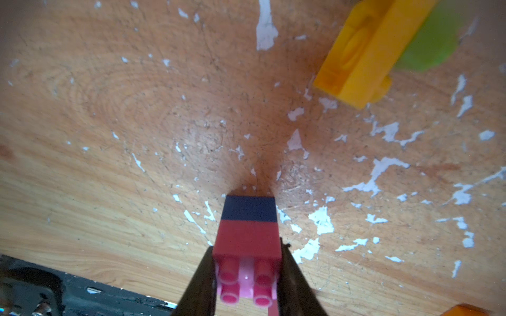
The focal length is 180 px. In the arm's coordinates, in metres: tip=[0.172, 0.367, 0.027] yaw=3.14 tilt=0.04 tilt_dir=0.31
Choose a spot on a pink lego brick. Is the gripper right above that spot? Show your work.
Pink lego brick: pixel (248, 246)
Spot straight below the gripper: (249, 255)
Offset right in the picture ~ 0.000 m
Offset up in the picture ~ 0.020 m
Picture right, in the arm's axes = (cos(yaw), sin(yaw)) = (cos(3.14), sin(3.14)) = (-1.000, 0.002)
Picture up, in the arm's axes = (-sin(yaw), cos(yaw)) = (-0.002, -1.000)
Move = offset right * picture right + offset up * picture up = 0.000 * (-1.000, 0.002) + 0.020 * (-0.002, -1.000) = (0.000, -0.020) m
New position = tip + move = (0.172, 0.367) + (0.000, -0.020) = (0.172, 0.347) m
Length of the move = sqrt(0.000**2 + (-0.020)**2) = 0.02000 m
Lined up (within 0.02 m)? 0.02000 >= 0.02, so no
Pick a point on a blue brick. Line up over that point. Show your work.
Blue brick: pixel (248, 208)
Spot straight below the gripper: (249, 255)
Offset right in the picture ~ 0.000 m
Offset up in the picture ~ 0.022 m
Picture right, in the arm's axes = (cos(yaw), sin(yaw)) = (cos(3.14), sin(3.14)) = (-1.000, 0.002)
Picture up, in the arm's axes = (-sin(yaw), cos(yaw)) = (-0.002, -1.000)
Move = offset right * picture right + offset up * picture up = 0.000 * (-1.000, 0.002) + 0.022 * (-0.002, -1.000) = (0.000, -0.022) m
New position = tip + move = (0.172, 0.367) + (0.000, -0.022) = (0.172, 0.345) m
Length of the move = sqrt(0.000**2 + (-0.022)**2) = 0.022 m
Lined up before moving (within 0.02 m)? 0.022 >= 0.02, so no
